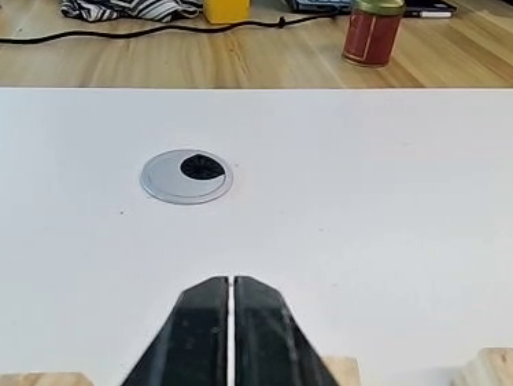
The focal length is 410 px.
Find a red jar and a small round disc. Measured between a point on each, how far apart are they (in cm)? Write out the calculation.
Red jar: at (377, 10), depth ≈ 43.0 cm
Small round disc: at (183, 175), depth ≈ 27.6 cm
Gap in the image plane ≈ 27.1 cm
Depth gap = 43.0 - 27.6 = 15.4 cm
Straight-line distance = sqrt(gap in the image plane^2 + depth gap^2) = sqrt(27.1^2 + 15.4^2) = 31.2 cm
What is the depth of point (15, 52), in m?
0.44
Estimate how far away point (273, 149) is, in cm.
30.6
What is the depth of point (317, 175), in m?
0.28
